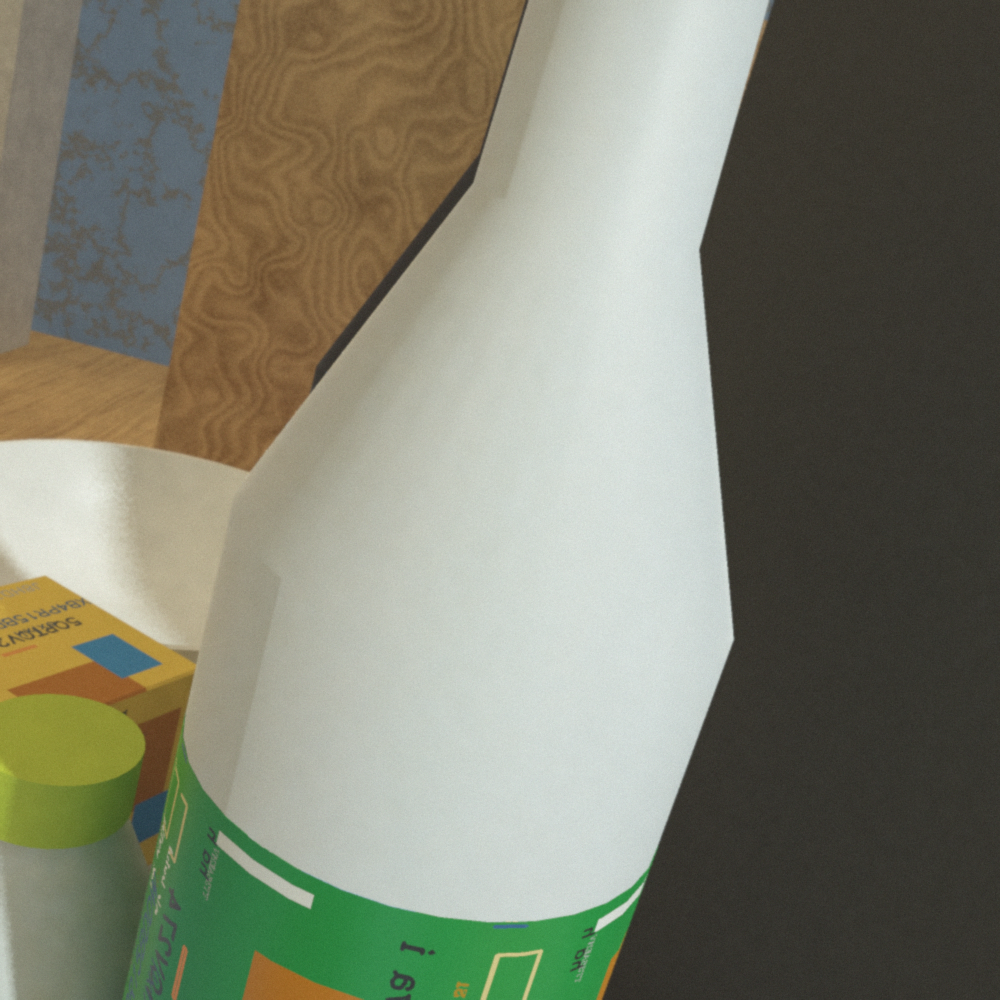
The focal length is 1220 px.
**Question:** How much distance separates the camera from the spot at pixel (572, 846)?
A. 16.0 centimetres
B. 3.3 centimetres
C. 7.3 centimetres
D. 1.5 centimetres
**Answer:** A

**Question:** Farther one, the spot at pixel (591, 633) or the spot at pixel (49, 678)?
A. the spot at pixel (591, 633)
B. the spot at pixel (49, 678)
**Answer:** B

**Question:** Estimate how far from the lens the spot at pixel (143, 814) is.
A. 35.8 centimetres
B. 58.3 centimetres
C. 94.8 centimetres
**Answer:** A

